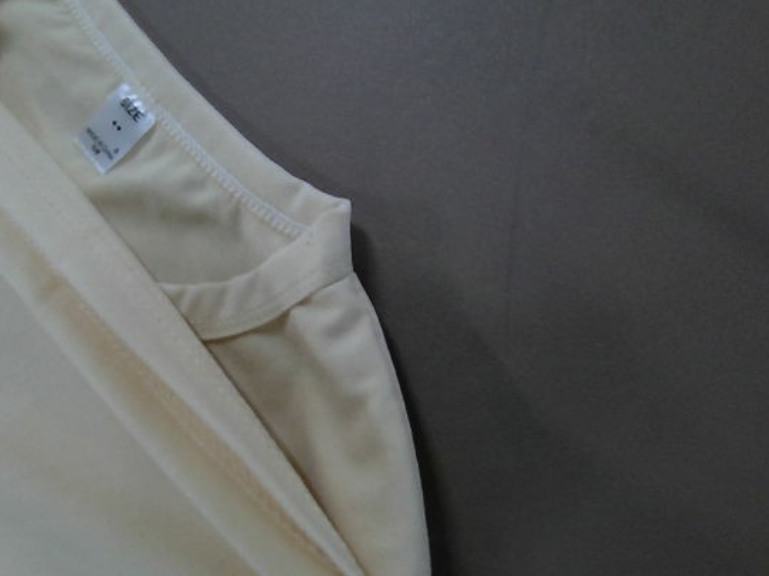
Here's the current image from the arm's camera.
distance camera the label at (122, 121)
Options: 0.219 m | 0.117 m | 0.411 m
0.219 m
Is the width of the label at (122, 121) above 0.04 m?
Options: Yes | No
No
